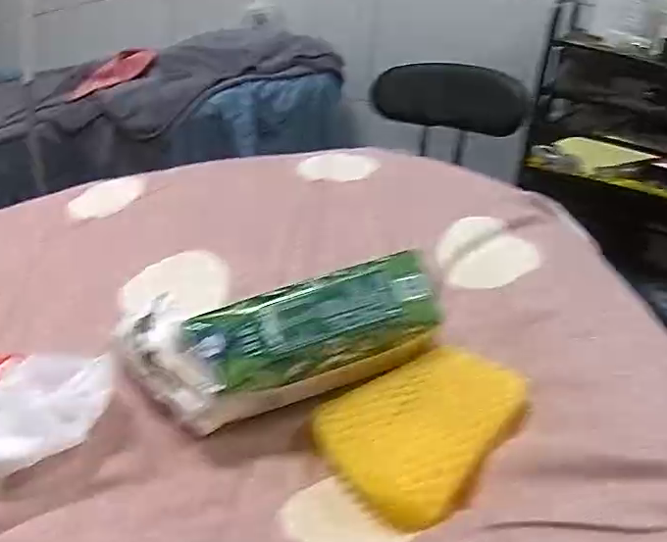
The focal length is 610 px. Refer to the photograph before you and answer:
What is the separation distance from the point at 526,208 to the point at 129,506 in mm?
337

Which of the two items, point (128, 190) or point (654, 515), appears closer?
point (654, 515)

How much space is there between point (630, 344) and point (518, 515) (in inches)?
5.23

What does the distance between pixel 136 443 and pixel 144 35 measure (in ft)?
5.237

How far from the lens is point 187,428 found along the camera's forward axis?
0.948ft

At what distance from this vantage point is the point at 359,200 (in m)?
0.432

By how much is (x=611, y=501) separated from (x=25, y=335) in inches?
13.03

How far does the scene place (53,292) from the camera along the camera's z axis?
1.233 ft

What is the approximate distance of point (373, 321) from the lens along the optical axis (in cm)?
28.4

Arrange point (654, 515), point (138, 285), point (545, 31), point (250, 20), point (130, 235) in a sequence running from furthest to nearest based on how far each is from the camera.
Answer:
1. point (250, 20)
2. point (545, 31)
3. point (130, 235)
4. point (138, 285)
5. point (654, 515)

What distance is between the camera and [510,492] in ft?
0.719

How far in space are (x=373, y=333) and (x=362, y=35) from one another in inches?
47.57

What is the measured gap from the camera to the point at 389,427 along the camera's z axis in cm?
25.4

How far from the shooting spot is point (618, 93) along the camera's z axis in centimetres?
72.9

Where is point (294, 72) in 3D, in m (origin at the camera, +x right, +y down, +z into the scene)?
(-0.089, -0.372, 1.091)

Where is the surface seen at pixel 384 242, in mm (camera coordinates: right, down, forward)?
(31, -18, 382)

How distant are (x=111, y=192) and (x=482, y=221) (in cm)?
31.8

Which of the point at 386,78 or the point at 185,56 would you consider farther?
the point at 386,78

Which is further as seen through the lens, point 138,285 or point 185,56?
point 185,56

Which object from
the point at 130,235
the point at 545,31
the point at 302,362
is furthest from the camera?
the point at 545,31

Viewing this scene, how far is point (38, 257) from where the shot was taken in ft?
1.403

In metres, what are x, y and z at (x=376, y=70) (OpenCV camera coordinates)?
(0.073, -0.471, 1.360)

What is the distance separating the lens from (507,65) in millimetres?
1227
